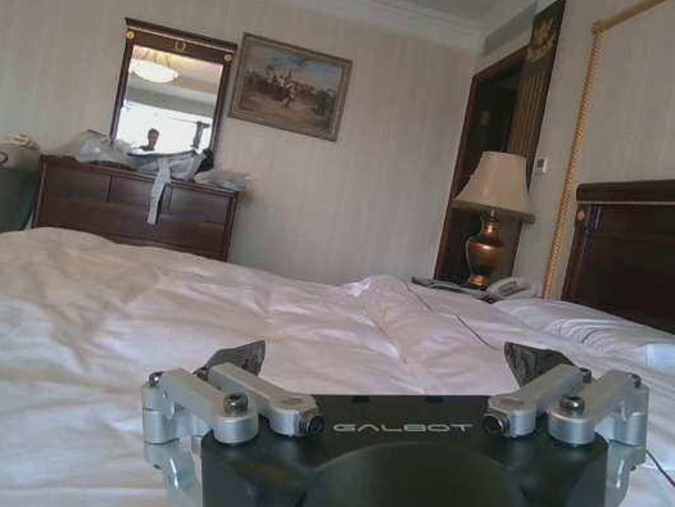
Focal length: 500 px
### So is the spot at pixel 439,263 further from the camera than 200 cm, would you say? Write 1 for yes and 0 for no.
1

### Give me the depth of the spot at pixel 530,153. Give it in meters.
approximately 2.792 m

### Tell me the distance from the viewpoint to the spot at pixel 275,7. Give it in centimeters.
approximately 361.5 cm

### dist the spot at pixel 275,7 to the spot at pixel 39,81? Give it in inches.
approximately 67.0 in

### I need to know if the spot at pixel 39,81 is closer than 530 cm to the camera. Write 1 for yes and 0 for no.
1

